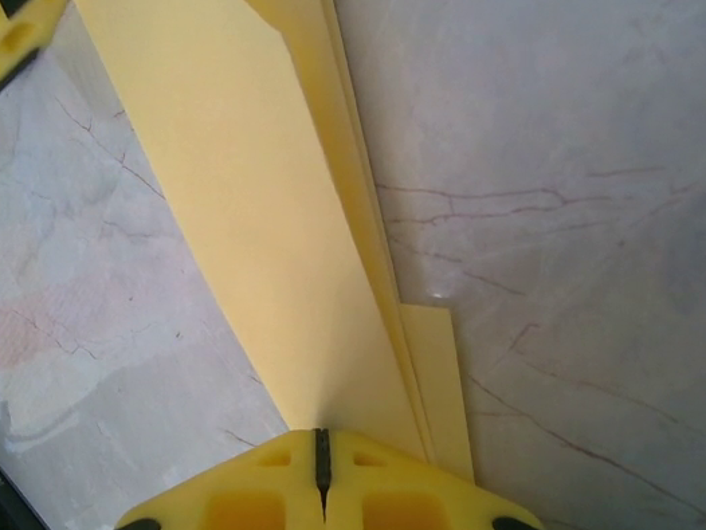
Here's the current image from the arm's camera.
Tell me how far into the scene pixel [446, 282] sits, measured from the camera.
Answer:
~6.9 centimetres
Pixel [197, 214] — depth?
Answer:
~9.8 centimetres
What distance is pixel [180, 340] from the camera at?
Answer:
~12.0 centimetres
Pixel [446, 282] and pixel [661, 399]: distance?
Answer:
~2.6 centimetres
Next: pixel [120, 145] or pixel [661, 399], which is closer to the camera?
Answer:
pixel [661, 399]
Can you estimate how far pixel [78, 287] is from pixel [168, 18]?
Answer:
~9.7 centimetres
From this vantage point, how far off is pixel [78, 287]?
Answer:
~15.2 centimetres
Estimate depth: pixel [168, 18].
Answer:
~8.5 centimetres
